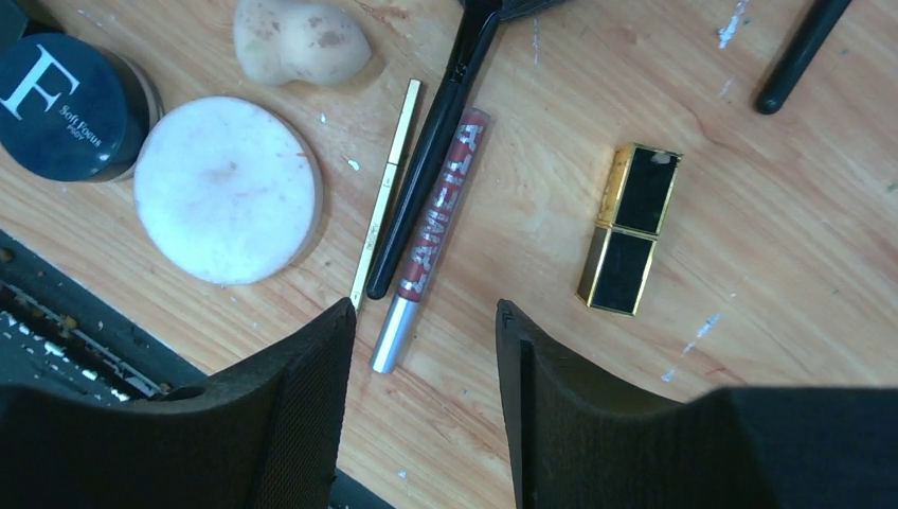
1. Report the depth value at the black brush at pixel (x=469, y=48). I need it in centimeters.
20.1 centimeters
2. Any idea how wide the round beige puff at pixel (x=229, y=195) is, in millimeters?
89 millimeters
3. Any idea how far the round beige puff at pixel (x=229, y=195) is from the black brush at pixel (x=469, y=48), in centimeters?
13.0 centimeters
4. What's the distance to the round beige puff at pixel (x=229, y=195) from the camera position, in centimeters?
21.3 centimeters
